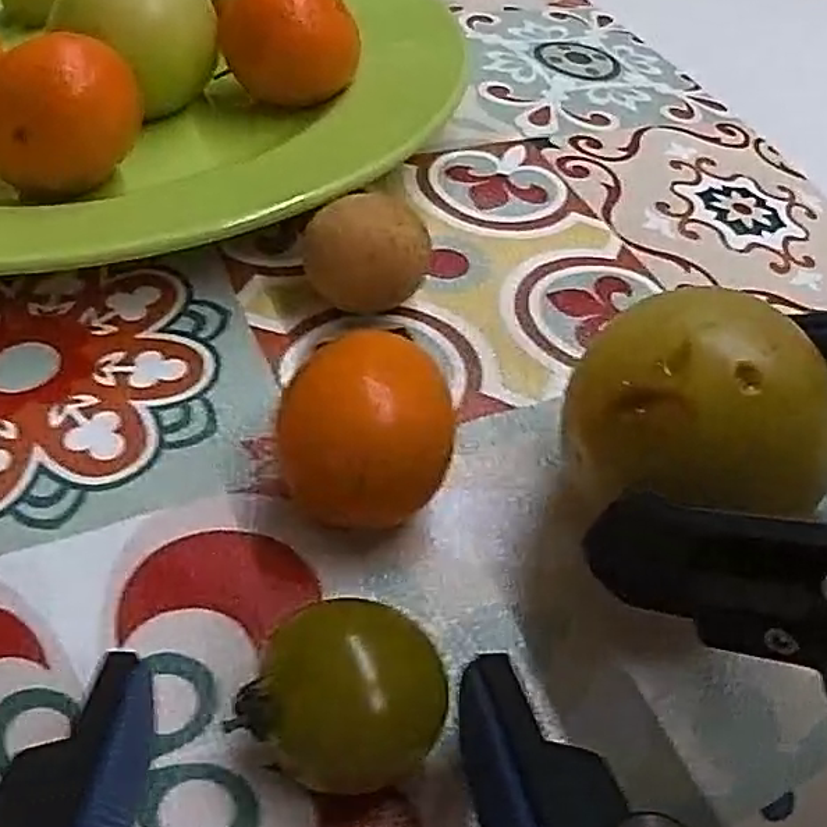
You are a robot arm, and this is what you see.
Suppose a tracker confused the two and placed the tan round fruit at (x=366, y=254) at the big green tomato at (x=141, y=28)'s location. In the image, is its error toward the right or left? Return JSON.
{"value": "left"}
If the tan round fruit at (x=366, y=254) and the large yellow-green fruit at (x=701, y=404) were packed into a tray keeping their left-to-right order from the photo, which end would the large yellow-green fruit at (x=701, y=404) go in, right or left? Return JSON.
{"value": "right"}
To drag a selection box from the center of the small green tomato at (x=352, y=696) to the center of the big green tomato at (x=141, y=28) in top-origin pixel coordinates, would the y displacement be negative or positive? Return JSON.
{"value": "negative"}
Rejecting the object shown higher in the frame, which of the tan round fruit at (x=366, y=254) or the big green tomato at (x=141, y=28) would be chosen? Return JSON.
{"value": "the tan round fruit"}
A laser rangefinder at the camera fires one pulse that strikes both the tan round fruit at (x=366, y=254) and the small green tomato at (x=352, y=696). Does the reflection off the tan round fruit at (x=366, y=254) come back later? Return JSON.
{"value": "yes"}
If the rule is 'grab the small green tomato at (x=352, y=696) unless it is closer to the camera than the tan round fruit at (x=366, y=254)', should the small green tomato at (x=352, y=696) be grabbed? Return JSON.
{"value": "no"}
